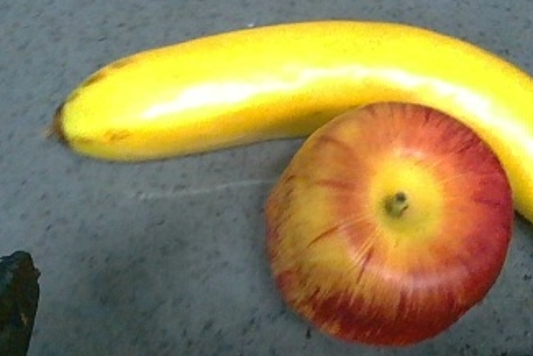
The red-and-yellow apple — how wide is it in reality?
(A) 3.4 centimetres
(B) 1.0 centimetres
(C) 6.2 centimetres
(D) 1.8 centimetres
(C) 6.2 centimetres

